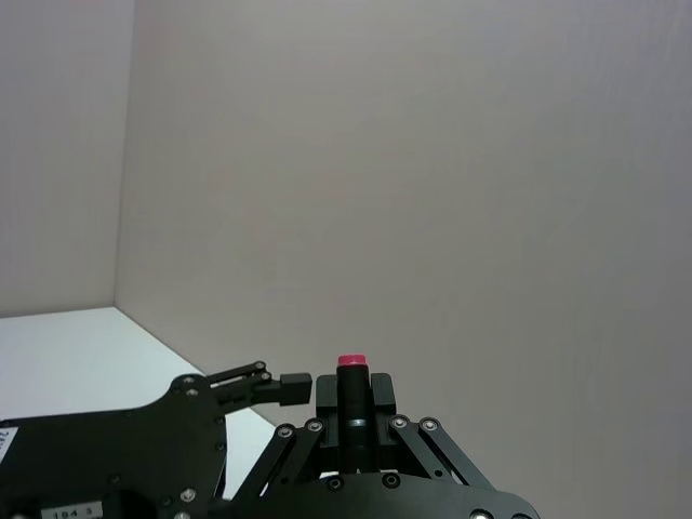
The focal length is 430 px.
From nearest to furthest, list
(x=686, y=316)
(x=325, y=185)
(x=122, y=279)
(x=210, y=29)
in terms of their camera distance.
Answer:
(x=686, y=316), (x=325, y=185), (x=210, y=29), (x=122, y=279)

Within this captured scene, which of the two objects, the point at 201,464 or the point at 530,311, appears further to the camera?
the point at 530,311

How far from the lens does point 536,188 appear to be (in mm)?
312

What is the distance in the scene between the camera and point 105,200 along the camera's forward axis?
0.733 meters

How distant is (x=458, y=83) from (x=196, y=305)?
461mm

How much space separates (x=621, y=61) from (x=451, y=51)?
12.7 cm

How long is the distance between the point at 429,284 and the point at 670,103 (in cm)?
20.6

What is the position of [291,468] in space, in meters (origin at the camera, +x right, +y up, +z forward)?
(-0.015, -0.061, 0.123)

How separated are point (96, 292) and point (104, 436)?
2.194ft

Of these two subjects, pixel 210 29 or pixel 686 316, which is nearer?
pixel 686 316

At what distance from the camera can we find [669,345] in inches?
10.39

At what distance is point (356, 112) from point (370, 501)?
0.375m

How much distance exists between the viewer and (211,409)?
0.687ft

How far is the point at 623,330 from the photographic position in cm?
27.9

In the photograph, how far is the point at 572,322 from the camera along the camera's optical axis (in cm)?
29.9

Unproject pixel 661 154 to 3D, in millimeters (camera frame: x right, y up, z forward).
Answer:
(199, 66, 263)

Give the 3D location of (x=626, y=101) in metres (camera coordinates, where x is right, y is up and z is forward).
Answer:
(0.185, 0.103, 0.274)

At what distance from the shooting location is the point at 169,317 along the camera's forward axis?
672mm

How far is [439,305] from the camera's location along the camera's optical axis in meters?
0.367

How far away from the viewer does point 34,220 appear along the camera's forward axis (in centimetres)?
66.2

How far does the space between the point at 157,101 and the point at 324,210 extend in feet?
1.341

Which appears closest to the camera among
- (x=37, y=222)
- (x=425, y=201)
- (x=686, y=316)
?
(x=686, y=316)

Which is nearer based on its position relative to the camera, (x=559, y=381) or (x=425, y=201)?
(x=559, y=381)
